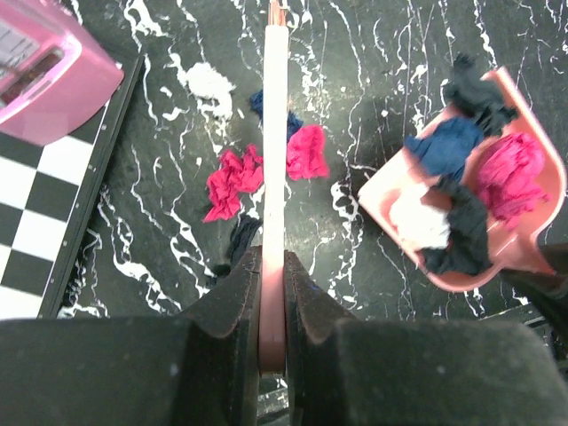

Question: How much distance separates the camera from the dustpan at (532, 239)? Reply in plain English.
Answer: Looks like 27.6 centimeters.

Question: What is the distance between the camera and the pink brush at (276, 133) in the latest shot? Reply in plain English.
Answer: Somewhere near 14.1 centimeters.

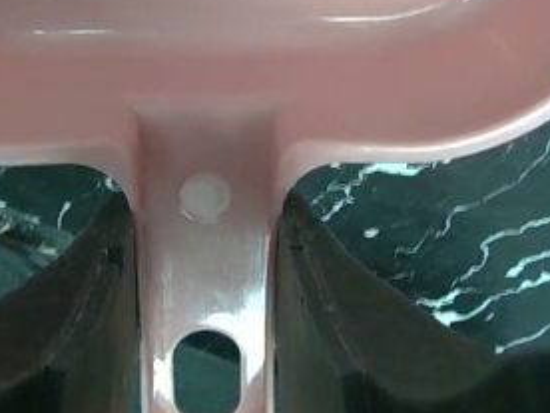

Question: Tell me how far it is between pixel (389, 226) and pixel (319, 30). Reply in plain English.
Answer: Roughly 8.9 centimeters in a straight line.

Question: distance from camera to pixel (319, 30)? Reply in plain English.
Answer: 14.3 centimeters from the camera.

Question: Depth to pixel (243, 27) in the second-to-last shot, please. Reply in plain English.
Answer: 31.5 centimeters or so.

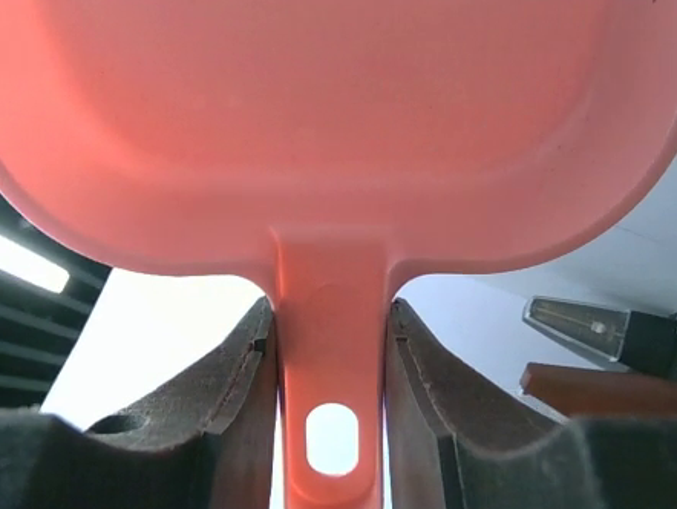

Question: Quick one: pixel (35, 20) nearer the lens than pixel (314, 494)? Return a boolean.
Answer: True

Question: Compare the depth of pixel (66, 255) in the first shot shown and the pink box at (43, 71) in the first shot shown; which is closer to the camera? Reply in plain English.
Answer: That would be the pink box at (43, 71) in the first shot shown.

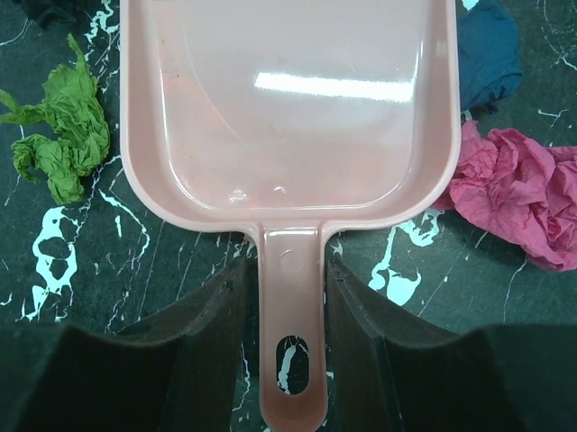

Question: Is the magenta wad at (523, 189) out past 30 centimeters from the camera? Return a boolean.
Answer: False

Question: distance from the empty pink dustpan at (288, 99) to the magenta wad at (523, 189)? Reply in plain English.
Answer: It comes to 10.6 centimeters.

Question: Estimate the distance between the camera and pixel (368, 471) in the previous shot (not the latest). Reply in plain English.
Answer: Around 14.8 centimeters.

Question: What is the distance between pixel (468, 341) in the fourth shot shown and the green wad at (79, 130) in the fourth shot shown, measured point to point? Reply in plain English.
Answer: About 19.5 centimeters.

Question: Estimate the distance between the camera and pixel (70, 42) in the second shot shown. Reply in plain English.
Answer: I'd say 14.0 centimeters.

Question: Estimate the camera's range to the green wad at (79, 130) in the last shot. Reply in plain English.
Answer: Roughly 17.6 centimeters from the viewpoint.

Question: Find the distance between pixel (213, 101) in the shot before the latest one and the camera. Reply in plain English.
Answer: 13.6 centimeters, roughly.

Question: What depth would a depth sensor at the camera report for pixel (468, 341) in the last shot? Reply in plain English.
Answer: 3.8 centimeters, roughly.

